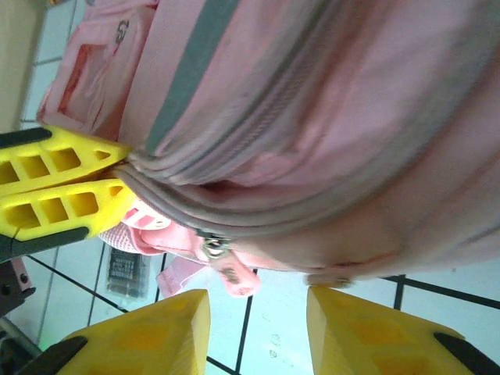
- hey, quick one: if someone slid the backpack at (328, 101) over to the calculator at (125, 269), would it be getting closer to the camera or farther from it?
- Farther
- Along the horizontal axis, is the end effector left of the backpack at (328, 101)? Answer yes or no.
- Yes
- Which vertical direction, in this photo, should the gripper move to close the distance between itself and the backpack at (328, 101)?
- Up
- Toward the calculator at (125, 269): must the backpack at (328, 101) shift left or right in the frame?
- Left
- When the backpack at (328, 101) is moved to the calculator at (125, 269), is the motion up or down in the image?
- Down
